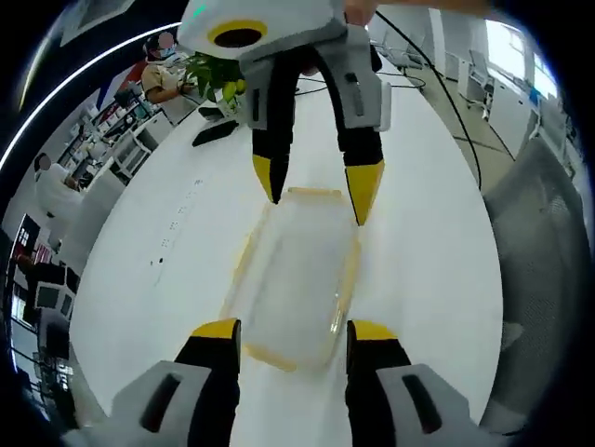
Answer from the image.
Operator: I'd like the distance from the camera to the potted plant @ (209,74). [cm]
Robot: ~41.6 cm
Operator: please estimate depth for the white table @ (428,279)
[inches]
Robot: ~7.6 in
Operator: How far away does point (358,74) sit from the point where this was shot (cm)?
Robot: ~7.7 cm
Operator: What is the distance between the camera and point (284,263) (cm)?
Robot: ~25.8 cm
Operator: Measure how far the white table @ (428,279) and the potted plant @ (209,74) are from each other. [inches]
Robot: ~28.1 in
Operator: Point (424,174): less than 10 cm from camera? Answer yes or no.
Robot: no
